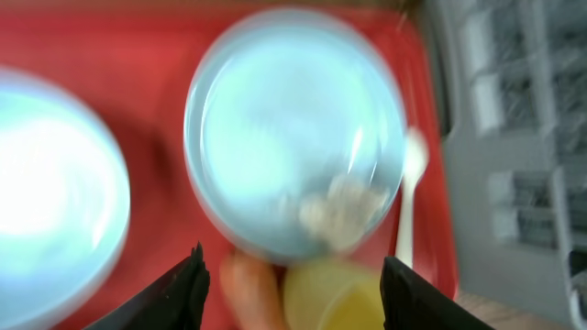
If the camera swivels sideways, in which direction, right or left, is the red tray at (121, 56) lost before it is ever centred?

Right

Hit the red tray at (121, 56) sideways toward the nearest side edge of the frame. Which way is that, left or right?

Left

